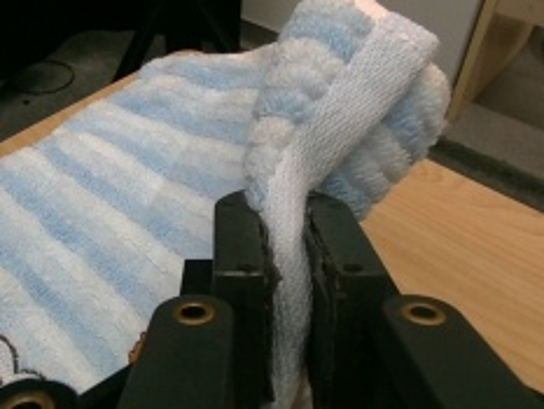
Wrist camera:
nearest to cam (the towel located at (31,260)|the point at (323,129)): the point at (323,129)
the point at (388,316) z distance from camera: 6.9 cm
the point at (391,269) range from camera: 33.8 cm
